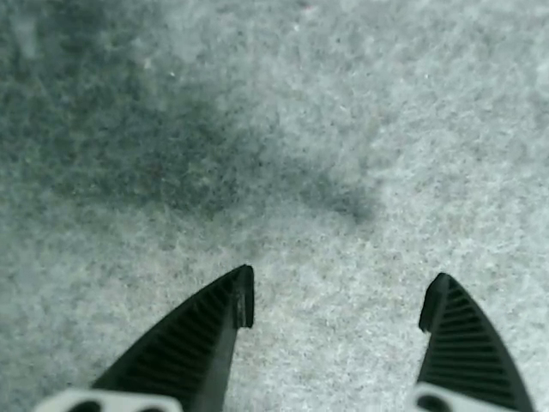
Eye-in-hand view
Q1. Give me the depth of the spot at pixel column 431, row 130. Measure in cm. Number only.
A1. 13.8

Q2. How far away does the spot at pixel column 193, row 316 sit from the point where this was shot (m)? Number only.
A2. 0.100

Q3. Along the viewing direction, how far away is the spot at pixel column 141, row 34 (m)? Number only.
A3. 0.130

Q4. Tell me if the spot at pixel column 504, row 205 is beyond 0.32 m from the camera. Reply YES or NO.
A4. NO

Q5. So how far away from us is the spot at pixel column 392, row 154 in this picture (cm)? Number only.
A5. 13.9

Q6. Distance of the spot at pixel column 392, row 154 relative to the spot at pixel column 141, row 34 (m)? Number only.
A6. 0.095

